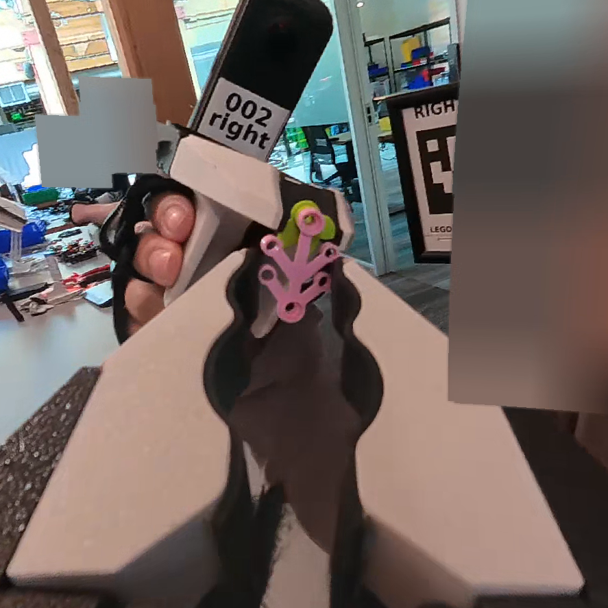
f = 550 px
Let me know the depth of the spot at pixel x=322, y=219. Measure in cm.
14.1 centimetres.

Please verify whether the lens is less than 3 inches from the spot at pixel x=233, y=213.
No.

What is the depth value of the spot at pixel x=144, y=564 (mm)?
63 millimetres.

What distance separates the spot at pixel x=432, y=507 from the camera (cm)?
7.1 centimetres.

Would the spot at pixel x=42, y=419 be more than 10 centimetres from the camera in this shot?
No.

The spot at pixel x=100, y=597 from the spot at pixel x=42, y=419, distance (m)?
0.032 metres.

